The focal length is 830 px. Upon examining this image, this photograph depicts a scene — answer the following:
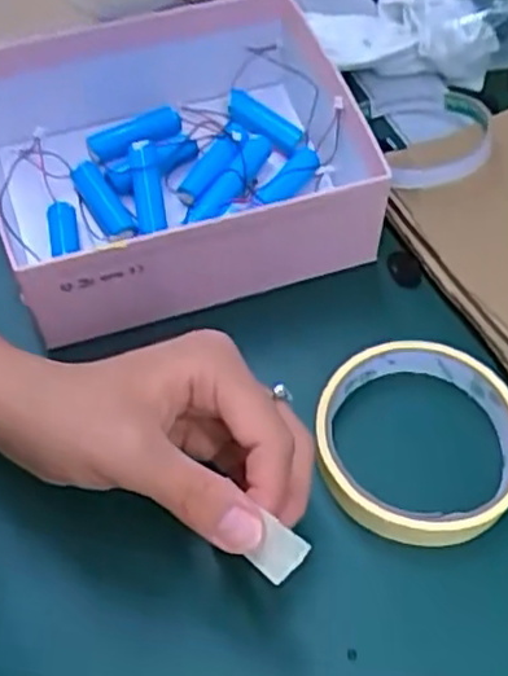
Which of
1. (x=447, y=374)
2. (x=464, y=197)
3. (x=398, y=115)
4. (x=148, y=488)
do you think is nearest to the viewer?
(x=148, y=488)

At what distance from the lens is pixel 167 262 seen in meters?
0.36

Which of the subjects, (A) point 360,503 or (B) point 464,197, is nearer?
(A) point 360,503

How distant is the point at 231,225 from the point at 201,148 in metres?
0.11

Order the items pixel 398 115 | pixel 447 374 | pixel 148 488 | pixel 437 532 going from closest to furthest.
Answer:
pixel 148 488, pixel 437 532, pixel 447 374, pixel 398 115

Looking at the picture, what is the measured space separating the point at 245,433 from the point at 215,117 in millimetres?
231

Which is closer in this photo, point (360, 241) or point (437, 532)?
point (437, 532)

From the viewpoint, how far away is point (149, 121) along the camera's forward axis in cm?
45.5

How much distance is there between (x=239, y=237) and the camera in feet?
1.18

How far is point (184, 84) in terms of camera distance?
0.46m

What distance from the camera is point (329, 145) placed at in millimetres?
432

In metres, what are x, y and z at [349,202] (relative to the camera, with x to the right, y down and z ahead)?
(0.041, -0.058, 0.365)

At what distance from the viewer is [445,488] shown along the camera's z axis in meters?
0.38

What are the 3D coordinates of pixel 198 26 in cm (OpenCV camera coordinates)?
(-2.8, -16.1, 44.8)

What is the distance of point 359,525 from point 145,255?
0.468ft

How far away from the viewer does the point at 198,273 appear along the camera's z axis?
37.2 centimetres

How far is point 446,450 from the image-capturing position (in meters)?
0.38

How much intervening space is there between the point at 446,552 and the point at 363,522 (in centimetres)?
3.6

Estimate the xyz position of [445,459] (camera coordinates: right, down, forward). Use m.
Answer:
(0.089, 0.056, 0.379)

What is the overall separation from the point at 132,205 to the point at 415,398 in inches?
6.77

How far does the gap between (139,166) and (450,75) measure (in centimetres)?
19.4

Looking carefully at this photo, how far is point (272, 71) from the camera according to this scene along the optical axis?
17.78 inches

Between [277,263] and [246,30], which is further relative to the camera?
[246,30]
